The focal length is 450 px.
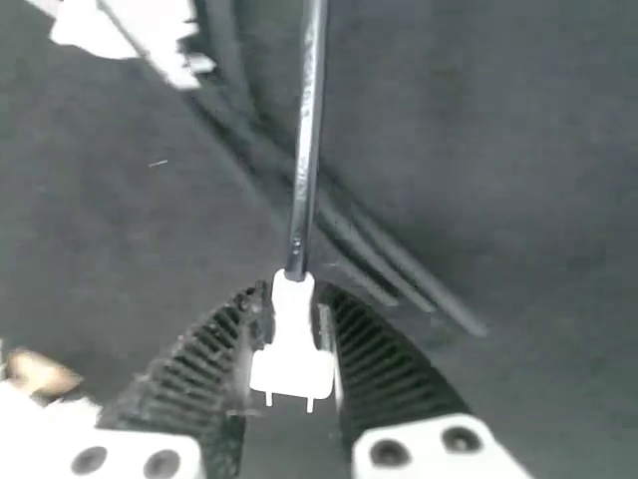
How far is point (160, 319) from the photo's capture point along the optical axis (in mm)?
190

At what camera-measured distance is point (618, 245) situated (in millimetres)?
160

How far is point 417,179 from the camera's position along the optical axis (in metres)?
0.153

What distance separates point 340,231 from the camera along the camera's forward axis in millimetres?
165

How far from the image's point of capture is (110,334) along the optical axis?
0.196 meters

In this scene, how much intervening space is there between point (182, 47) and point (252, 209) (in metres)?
0.057

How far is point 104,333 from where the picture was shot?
7.72 inches

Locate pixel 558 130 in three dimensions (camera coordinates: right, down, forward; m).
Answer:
(0.077, -0.032, 0.142)

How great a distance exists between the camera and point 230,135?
150 millimetres

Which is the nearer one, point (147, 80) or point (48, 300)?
point (147, 80)

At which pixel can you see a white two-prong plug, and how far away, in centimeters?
(291,360), 12.3 centimeters

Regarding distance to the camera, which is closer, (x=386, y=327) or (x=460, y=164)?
(x=386, y=327)

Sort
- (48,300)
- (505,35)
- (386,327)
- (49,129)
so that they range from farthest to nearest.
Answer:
(48,300) → (49,129) → (505,35) → (386,327)

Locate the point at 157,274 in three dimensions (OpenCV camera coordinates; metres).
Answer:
(-0.062, 0.017, 0.180)

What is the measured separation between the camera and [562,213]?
0.155m

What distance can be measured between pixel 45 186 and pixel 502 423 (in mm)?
213

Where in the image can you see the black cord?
(308, 131)

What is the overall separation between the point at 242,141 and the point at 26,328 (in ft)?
0.435

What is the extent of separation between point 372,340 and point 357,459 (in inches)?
1.33
